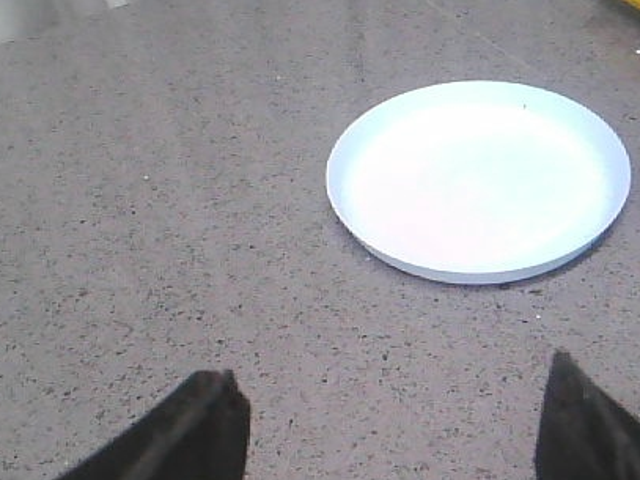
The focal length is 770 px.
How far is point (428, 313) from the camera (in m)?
0.412
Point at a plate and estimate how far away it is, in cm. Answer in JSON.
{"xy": [470, 183], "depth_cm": 48.2}
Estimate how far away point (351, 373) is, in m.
0.389
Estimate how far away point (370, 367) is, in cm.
39.0
